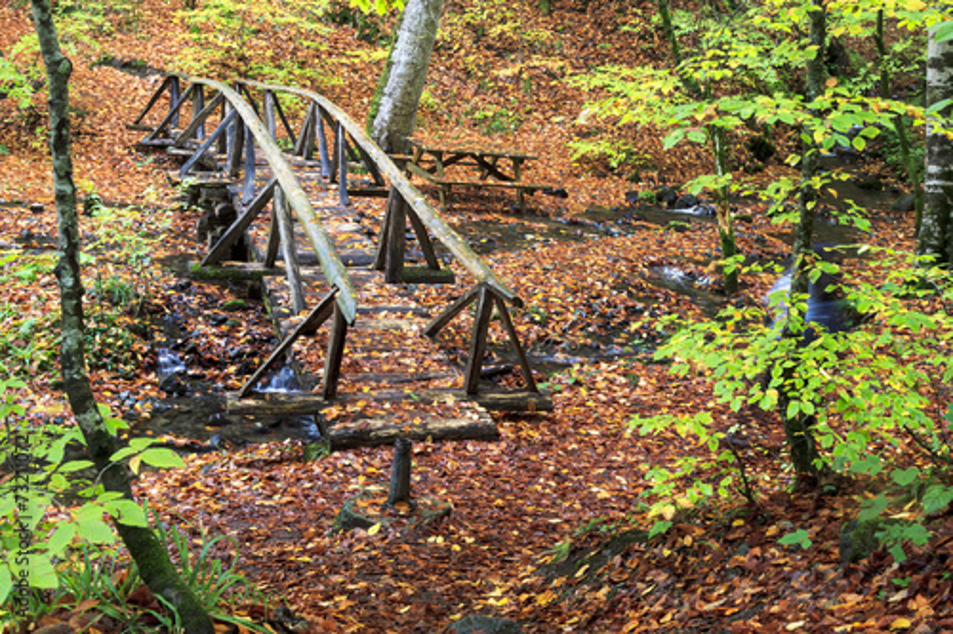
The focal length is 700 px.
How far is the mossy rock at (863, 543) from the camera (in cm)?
281.6
